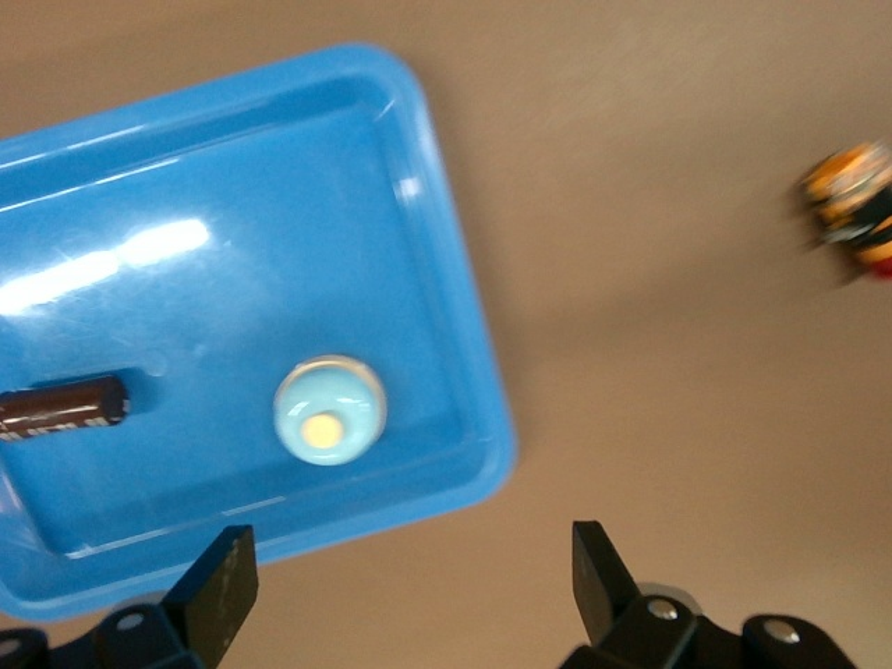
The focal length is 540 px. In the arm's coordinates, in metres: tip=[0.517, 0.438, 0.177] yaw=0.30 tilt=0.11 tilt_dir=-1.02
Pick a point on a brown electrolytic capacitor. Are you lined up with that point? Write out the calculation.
Brown electrolytic capacitor: at (94, 403)
Where the gripper would land: (420, 371)
Error right in the picture ≈ -0.180 m
Error up in the picture ≈ -0.003 m
Picture right, in the arm's axes = (cos(yaw), sin(yaw)) = (cos(0.30), sin(0.30)) = (0.955, 0.296)
Picture up, in the arm's axes = (-sin(yaw), cos(yaw)) = (-0.296, 0.955)
Move = error right × picture right + error up × picture up = -0.180 × (0.955, 0.296) + (-0.003) × (-0.296, 0.955) = (-0.171, -0.056) m
New position = tip + move = (0.517, 0.438) + (-0.171, -0.056) = (0.346, 0.382) m
Distance to move = √((-0.171)² + (-0.056)²) = 0.180 m
Lined up (within 0.02 m)? 0.180 ≥ 0.02, so no
